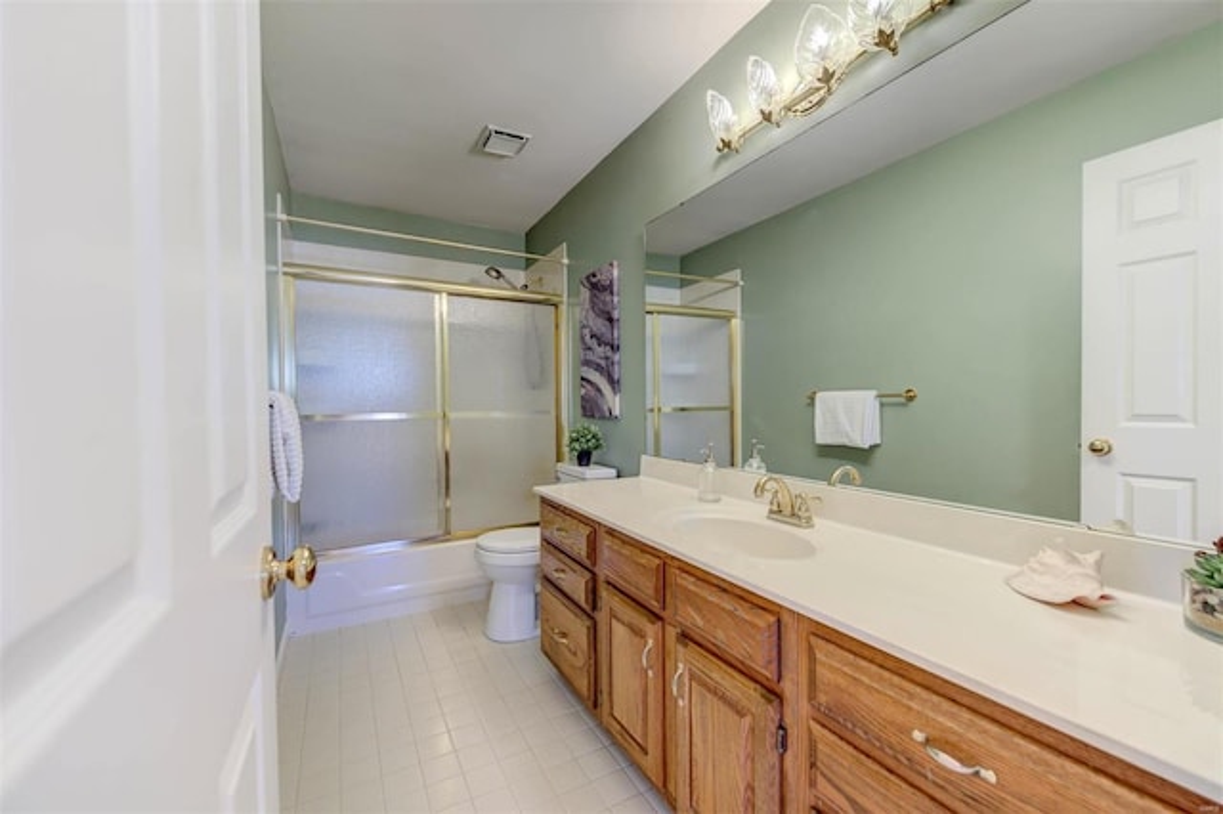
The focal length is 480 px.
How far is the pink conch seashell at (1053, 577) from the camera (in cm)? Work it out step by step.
Opposite edges: (1007, 584), (1107, 592)
Actual span ≈ 18.1 cm
Span in pixels = sqrt((1107 - 1007)^2 + (592 - 584)^2) = 100 px
Depth = focal length * actual span / span in pixels = 480 * 18.1 / 100 = 86.9 cm
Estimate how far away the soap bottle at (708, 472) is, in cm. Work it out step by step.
Opposite edges: (709, 442), (709, 502)
Actual span ≈ 22.3 cm
Span in pixels = 502 - 442 = 60 px
Depth = focal length * actual span / span in pixels = 480 * 22.3 / 60 = 178.4 cm
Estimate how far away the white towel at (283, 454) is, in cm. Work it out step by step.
Opposite edges: (283, 392), (289, 503)
Actual span ≈ 37.0 cm
Span in pixels = sqrt((289 - 283)^2 + (503 - 392)^2) = 111 px
Depth = focal length * actual span / span in pixels = 480 * 37.0 / 111 = 160.0 cm
